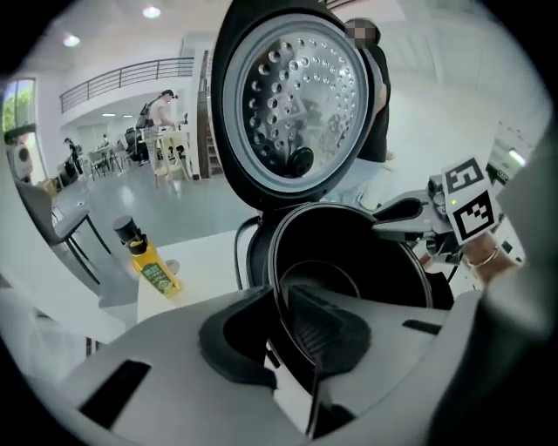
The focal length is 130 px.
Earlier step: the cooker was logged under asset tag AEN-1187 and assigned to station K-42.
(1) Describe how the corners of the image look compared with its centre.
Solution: Dark, nearly black
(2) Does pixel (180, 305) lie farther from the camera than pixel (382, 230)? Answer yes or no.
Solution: Yes.
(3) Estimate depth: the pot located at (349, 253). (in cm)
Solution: 19.9
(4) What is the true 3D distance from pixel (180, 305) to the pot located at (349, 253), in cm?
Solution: 35.8
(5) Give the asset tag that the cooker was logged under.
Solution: AEN-1187
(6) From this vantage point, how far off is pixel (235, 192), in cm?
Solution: 14.0
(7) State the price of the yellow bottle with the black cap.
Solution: Can't tell from the photo
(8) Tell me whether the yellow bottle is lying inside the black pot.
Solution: No
